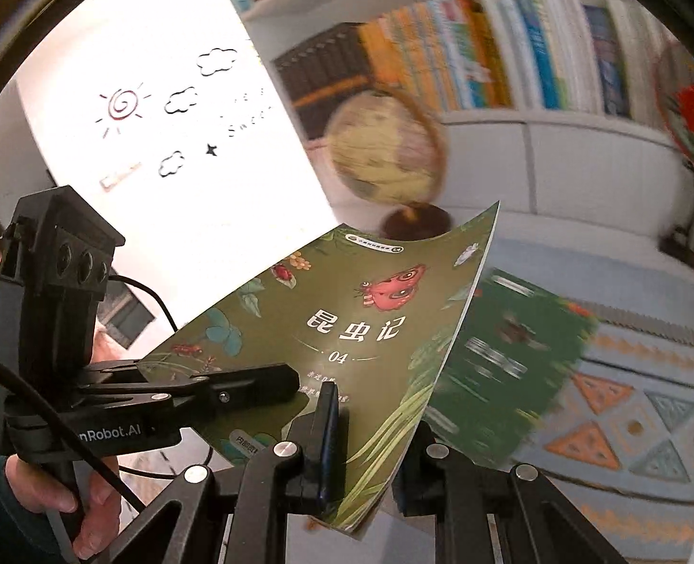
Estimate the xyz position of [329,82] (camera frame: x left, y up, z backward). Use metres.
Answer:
(0.039, 0.415, -0.500)

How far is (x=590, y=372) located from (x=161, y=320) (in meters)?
0.858

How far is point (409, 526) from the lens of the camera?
176 mm

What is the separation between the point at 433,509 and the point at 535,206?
52.2 centimetres

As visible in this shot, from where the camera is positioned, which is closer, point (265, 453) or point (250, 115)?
point (265, 453)

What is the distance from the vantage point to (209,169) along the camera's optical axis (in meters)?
1.419

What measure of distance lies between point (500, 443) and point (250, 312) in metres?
0.231

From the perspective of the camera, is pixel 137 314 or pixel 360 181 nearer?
pixel 360 181

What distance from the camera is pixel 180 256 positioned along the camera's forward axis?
4.492ft

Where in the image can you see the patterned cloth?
(638, 410)

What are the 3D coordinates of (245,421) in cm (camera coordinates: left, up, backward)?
(5.0, -6.6, -12.2)

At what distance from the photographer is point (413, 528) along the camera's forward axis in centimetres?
17.3

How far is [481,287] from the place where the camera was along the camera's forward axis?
1.142ft

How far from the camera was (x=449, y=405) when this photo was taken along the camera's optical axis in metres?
0.251

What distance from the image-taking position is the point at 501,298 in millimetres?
323

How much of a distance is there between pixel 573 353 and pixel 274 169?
73.14 inches

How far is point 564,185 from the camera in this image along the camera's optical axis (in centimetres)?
36.5

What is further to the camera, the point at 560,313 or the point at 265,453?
the point at 560,313
